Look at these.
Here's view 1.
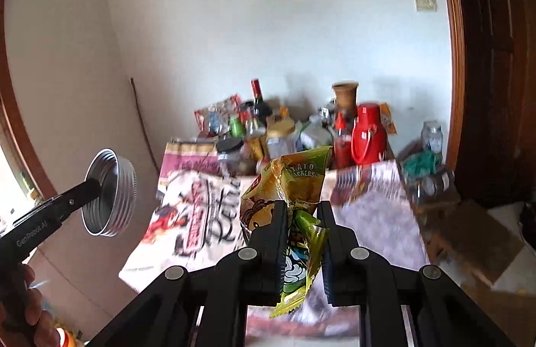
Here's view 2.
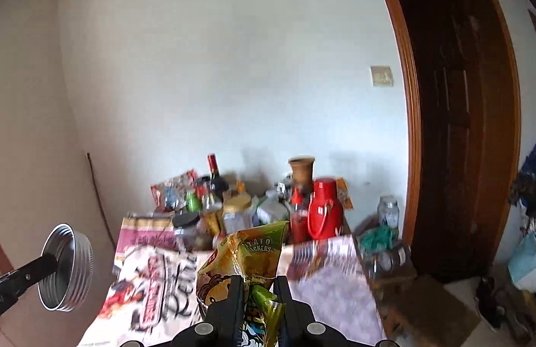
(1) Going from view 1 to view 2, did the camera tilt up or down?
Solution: up
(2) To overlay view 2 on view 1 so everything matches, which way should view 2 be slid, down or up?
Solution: up
